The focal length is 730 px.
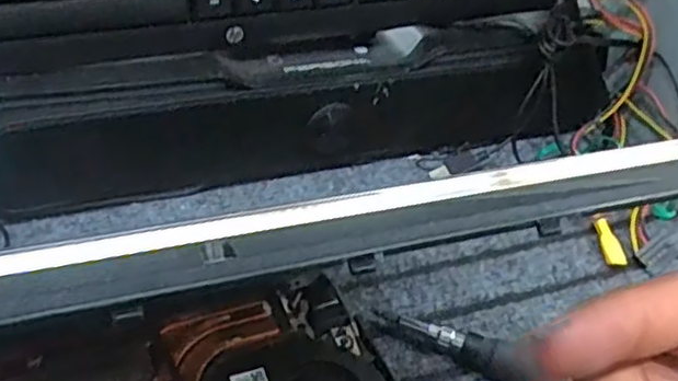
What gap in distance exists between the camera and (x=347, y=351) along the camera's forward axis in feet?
1.14

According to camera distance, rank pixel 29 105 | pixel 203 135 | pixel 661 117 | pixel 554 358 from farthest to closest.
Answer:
pixel 661 117, pixel 203 135, pixel 29 105, pixel 554 358

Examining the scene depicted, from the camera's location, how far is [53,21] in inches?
14.67

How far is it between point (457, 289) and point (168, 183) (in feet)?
0.61

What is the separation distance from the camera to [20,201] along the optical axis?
0.41 m

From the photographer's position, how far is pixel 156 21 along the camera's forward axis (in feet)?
1.29

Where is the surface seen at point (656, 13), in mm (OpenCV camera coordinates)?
(208, -116, 492)

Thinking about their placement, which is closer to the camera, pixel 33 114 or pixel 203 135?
pixel 33 114

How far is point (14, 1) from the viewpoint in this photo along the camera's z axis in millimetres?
361

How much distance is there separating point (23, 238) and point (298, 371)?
0.19 m

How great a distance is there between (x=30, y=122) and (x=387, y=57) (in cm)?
21.5

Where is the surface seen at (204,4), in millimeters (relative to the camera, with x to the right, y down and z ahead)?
(-75, -103, 400)

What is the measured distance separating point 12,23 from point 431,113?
26.5cm

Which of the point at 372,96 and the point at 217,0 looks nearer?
the point at 217,0

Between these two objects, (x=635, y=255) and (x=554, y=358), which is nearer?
(x=554, y=358)

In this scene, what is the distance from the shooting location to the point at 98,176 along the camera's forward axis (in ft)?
1.40

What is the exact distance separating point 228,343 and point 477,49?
262 millimetres

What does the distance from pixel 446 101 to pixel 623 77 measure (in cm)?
12.2

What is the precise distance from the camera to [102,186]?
1.421ft

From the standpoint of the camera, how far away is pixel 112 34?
1.276 ft

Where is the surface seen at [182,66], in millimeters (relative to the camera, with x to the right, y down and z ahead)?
(-89, -70, 408)

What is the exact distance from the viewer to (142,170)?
43.5 cm

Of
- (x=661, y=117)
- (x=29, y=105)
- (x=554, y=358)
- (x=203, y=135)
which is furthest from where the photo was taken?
(x=661, y=117)
